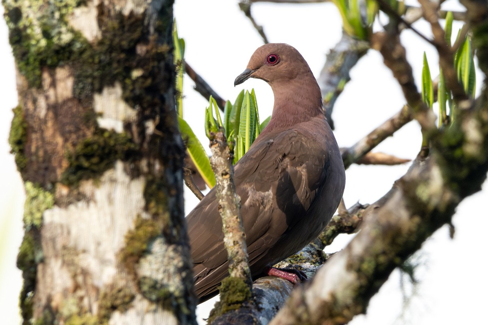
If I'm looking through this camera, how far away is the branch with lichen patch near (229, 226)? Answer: 52.3 centimeters
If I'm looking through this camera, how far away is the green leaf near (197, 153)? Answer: 80.2 centimeters
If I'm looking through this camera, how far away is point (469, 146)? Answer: 41.1 centimeters
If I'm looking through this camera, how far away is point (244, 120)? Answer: 79.3 centimeters
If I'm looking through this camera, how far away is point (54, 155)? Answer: 44.9 centimeters
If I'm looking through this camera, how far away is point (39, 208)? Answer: 45.0 centimeters
